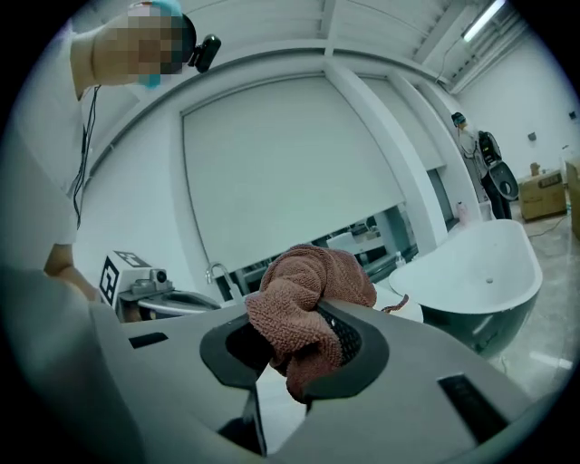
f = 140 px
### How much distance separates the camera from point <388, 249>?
Maybe 135 cm.

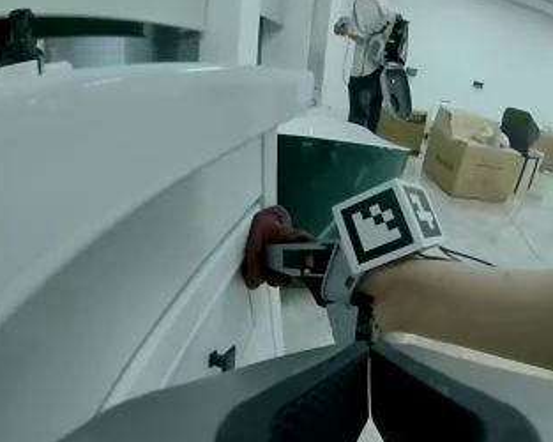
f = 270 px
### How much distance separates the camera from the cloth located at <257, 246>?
Maybe 32 cm.

